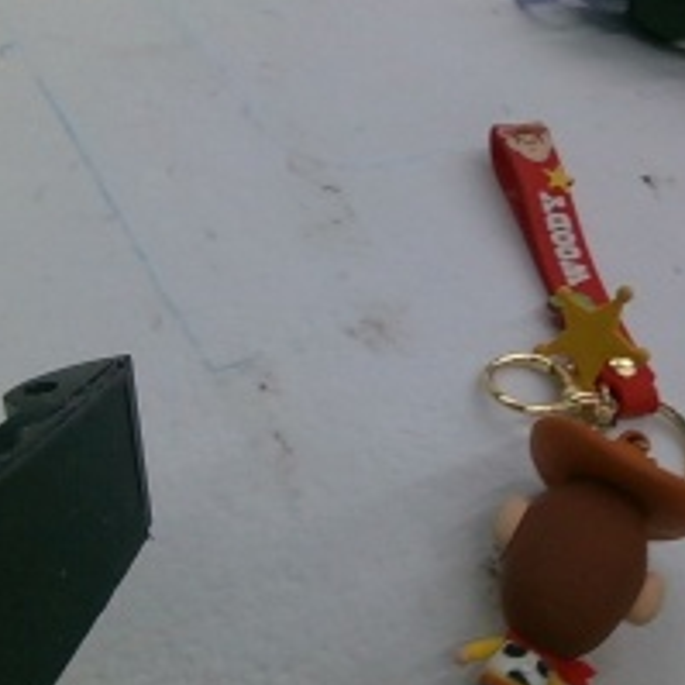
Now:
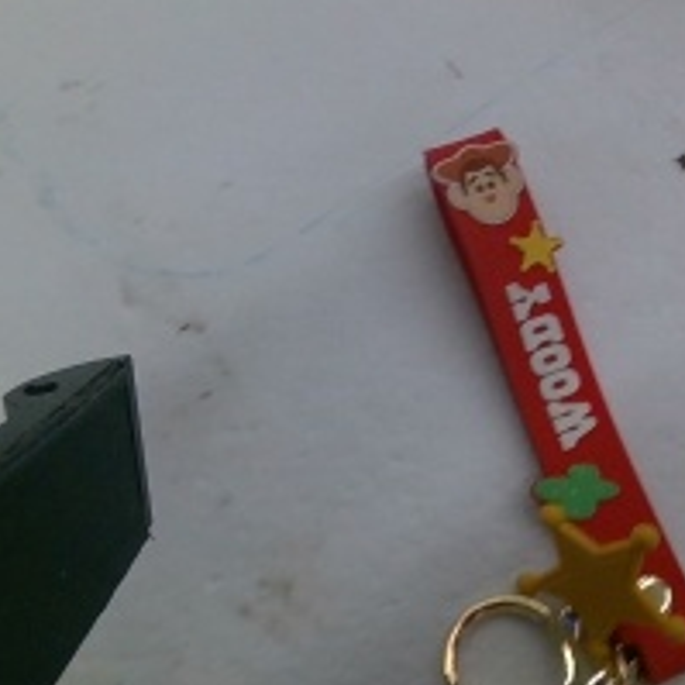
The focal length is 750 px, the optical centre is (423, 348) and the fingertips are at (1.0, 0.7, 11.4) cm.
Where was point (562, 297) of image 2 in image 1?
[572, 208]
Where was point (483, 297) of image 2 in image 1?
[523, 200]
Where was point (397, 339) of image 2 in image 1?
[462, 221]
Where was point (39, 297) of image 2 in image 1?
[234, 155]
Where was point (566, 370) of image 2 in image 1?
[572, 246]
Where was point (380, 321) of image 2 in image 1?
[452, 211]
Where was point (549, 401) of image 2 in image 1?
[560, 259]
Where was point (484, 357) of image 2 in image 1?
[517, 239]
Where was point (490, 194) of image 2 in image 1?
[533, 147]
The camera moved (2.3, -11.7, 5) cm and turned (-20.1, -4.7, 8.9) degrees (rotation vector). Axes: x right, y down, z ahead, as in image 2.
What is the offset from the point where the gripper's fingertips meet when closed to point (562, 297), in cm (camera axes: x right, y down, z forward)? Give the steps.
Same point in image 1: (572, 208)
Lens distortion: small
With the camera's turn undone = (572, 208) rotated by (20.1, 4.7, -8.9) degrees = (615, -135)
Parallax in y = -135 - 297 = -432 px
Pixels from centre = -135 - 348 = -483 px
Depth = (focal length * move down - pixels from centre * move ahead) / parallax = (750 * (-11.7) - (-483) * 5) / (-432) = (-8775 - (-2415)) / (-432) = -6360 / (-432) = 14.7 cm
Right of the camera = (x - centre x) * depth / focal length = (562 - 423) * 14.7 / 750 = 2.7 cm
Down from the camera = (y - centre y) * depth / focal length = (297 - 348) * 14.7 / 750 = -1.0 cm
From the fingertips = (right, down, depth) - fingertips = (2.7, -1.0, 14.7) - (1.0, 0.7, 11.4) = (1.7, -1.7, 3.3) cm
Is that point where the fingertips would close? no
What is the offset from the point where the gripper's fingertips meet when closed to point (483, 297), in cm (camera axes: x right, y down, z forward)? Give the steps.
Same point in image 1: (523, 200)
Lens distortion: small
With the camera's turn undone = (523, 200) rotated by (20.1, 4.7, -8.9) degrees = (556, -134)
Parallax in y = -134 - 297 = -431 px
Pixels from centre = -134 - 348 = -482 px
Depth = (focal length * move down - pixels from centre * move ahead) / parallax = (750 * (-11.7) - (-482) * 5) / (-431) = (-8775 - (-2410)) / (-431) = -6365 / (-431) = 14.8 cm
Right of the camera = (x - centre x) * depth / focal length = (483 - 423) * 14.8 / 750 = 1.2 cm
Down from the camera = (y - centre y) * depth / focal length = (297 - 348) * 14.8 / 750 = -1.0 cm
From the fingertips = (right, down, depth) - fingertips = (1.2, -1.0, 14.8) - (1.0, 0.7, 11.4) = (0.2, -1.7, 3.4) cm
Is that point where the fingertips would close? no
